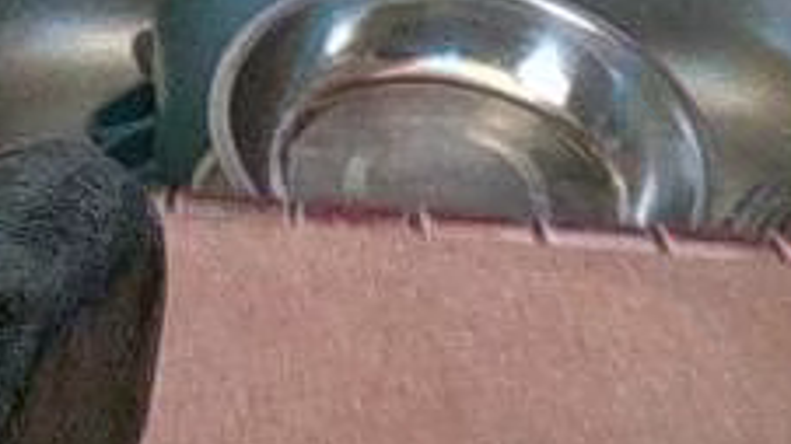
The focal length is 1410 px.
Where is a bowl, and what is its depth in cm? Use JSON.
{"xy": [393, 92], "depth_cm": 43.4}
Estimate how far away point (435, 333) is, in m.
0.20
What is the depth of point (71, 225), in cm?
8.9
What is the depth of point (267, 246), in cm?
20.9
